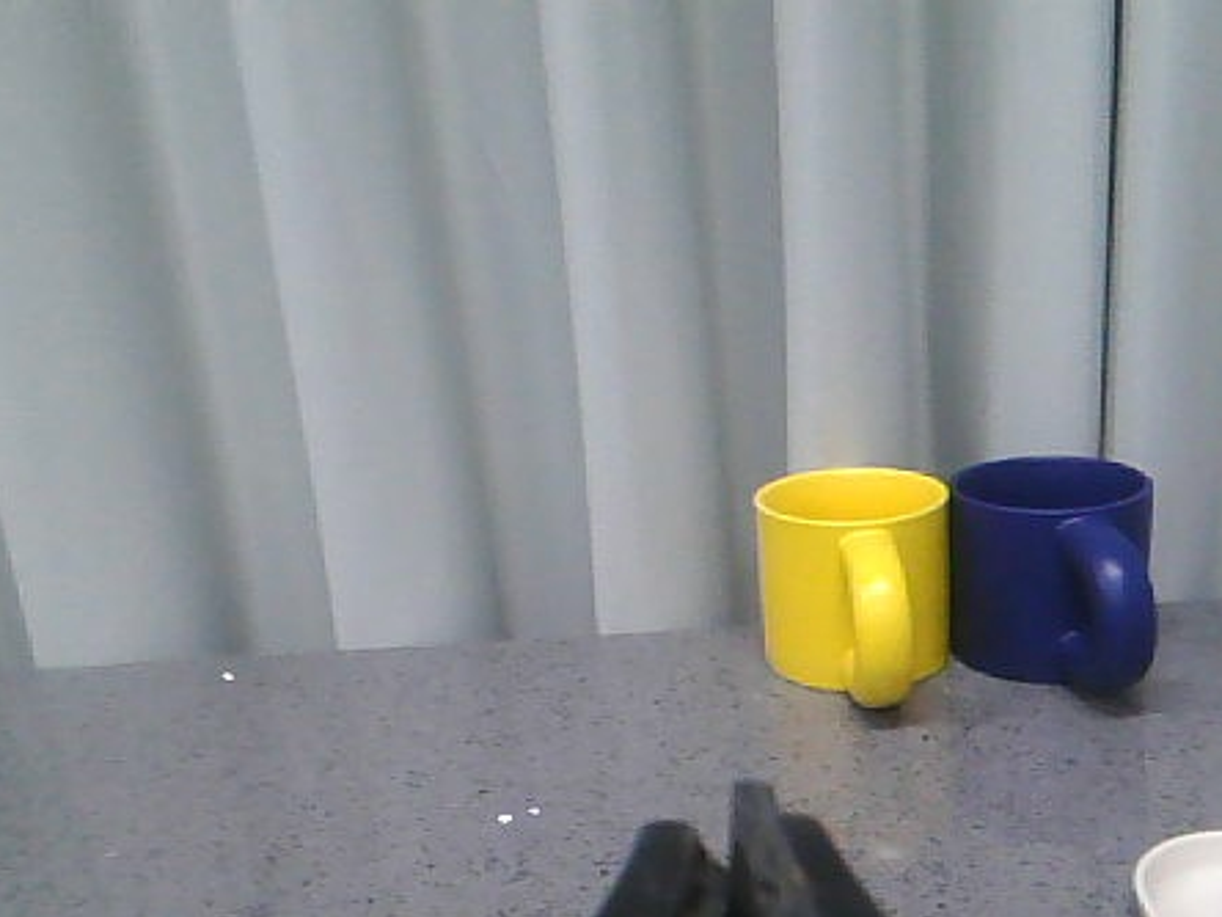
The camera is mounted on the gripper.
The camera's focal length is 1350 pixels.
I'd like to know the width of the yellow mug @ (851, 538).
3.3 inches.
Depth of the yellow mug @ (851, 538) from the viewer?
22.8 inches.
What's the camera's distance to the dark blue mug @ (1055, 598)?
23.1 inches.
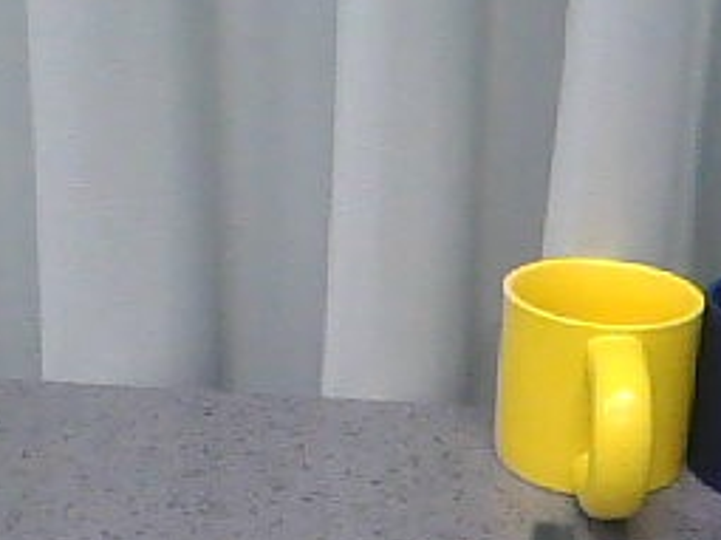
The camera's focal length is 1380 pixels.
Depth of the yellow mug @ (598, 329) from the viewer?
22.5 inches.
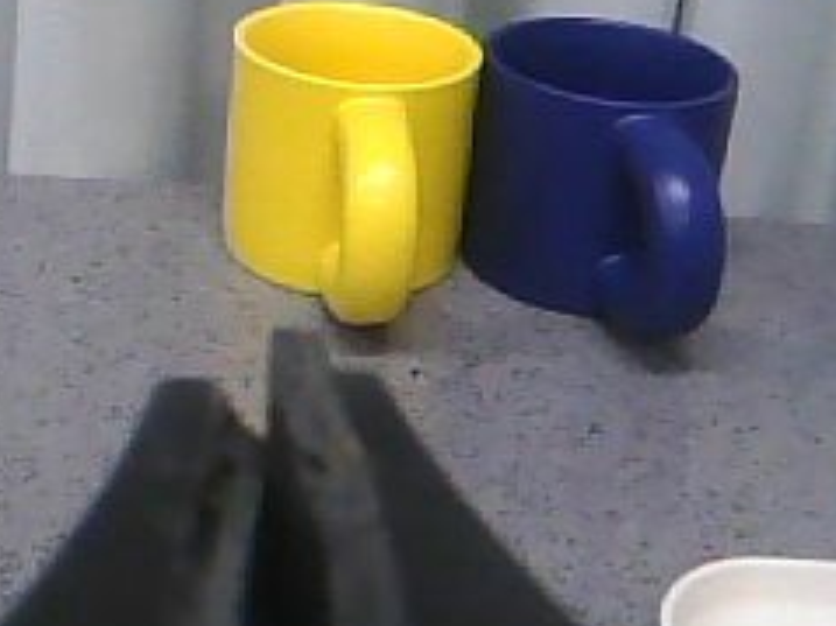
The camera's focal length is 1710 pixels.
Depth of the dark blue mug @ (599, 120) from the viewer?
22.5 inches.
